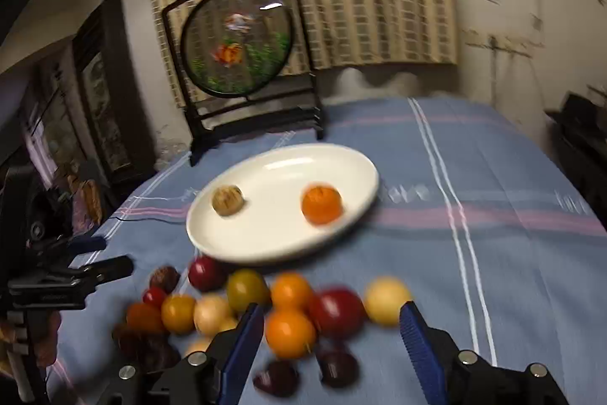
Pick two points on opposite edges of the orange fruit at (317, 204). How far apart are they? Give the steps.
Physical size ~ 4.6 cm
Endpoints: (302, 211), (340, 194)
Size in pixels = sqrt((340 - 302)**2 + (211 - 194)**2) = 42 px
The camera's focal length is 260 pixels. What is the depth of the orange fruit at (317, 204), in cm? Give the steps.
Depth = focal length * physical size / size in pixels = 260 * 4.6 / 42 = 28.5 cm
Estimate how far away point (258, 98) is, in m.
0.533
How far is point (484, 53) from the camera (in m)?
0.778
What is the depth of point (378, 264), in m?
0.244
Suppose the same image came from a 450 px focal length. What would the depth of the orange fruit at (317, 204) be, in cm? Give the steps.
Depth = focal length * physical size / size in pixels = 450 * 4.6 / 42 = 49.3 cm
